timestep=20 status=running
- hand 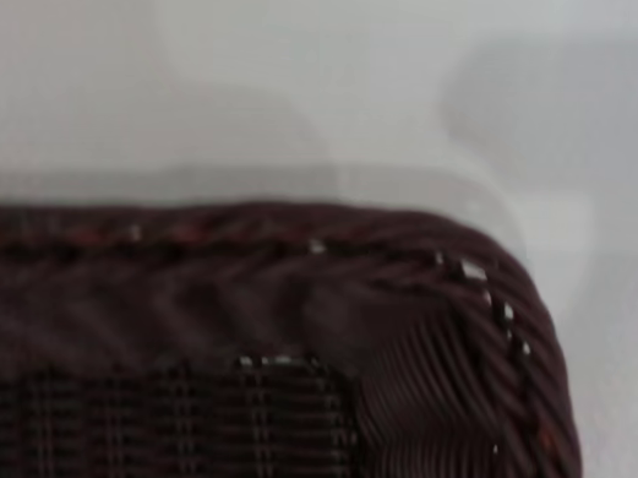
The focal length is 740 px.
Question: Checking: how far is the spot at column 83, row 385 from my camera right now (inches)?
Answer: 10.6

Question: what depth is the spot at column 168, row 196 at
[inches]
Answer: 10.5

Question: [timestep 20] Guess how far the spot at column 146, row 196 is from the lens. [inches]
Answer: 10.5

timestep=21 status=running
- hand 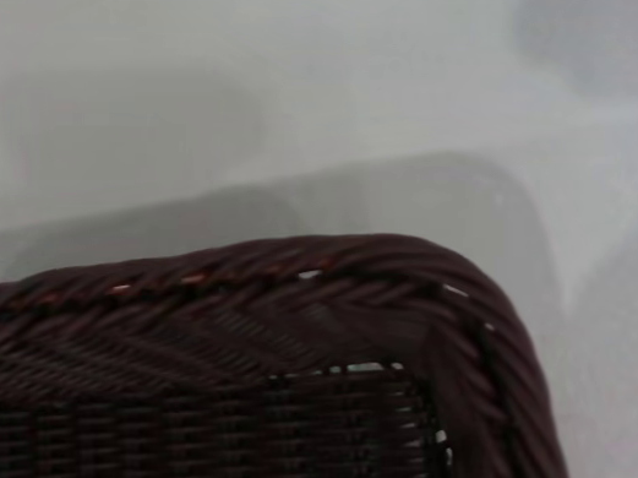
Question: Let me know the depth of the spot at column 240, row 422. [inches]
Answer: 11.3

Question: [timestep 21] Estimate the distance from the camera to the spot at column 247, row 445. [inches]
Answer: 11.2

